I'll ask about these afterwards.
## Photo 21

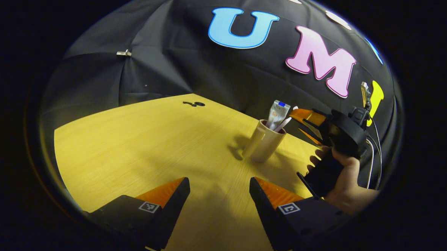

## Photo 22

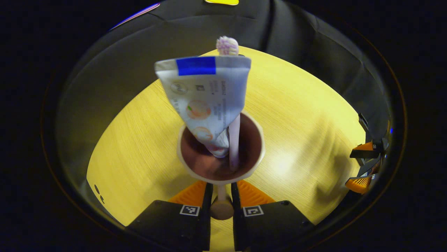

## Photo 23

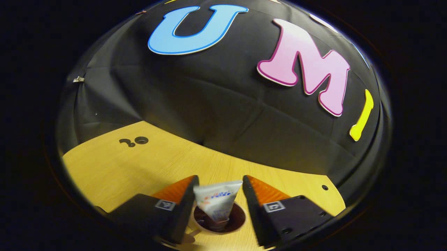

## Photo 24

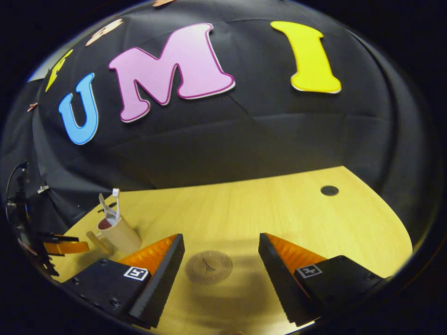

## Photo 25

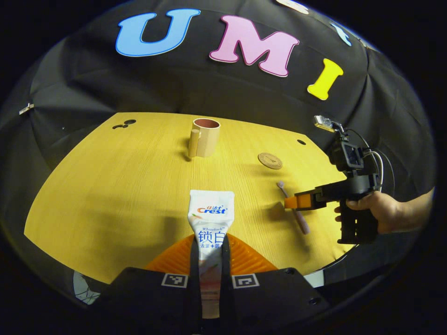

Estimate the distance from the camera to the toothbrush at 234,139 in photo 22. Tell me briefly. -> About 4 inches.
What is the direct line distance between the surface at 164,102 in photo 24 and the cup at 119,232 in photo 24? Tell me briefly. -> Around 16 inches, point to point.
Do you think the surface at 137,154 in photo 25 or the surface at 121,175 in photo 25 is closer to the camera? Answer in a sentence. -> That's the surface at 121,175 in photo 25.
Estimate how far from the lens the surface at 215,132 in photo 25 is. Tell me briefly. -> Close to 15 inches.
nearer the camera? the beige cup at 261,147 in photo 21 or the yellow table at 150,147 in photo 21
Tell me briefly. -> The yellow table.
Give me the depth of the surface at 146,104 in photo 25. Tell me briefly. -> Around 22 inches.
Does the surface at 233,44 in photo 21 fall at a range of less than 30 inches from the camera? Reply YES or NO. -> YES
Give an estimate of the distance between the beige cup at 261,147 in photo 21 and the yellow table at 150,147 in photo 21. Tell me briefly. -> Looks like 10 inches.
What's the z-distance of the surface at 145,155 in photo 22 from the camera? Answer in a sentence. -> I'd say 8 inches.
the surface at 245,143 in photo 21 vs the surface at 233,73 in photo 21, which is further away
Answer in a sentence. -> The surface at 233,73 in photo 21 is the farther one.
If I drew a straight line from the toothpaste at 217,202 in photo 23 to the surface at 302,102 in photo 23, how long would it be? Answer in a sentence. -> That's roughly 13 inches.
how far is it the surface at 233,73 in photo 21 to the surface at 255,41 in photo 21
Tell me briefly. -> Straight line: 8 inches.
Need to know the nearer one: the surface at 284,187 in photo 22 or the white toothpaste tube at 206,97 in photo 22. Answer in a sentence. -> The white toothpaste tube at 206,97 in photo 22 is closest.
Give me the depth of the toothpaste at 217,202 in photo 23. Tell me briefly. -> Approximately 4 inches.
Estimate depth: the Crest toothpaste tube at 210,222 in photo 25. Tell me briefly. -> 5 inches, roughly.
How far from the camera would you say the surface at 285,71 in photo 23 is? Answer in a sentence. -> It's about 9 inches away.
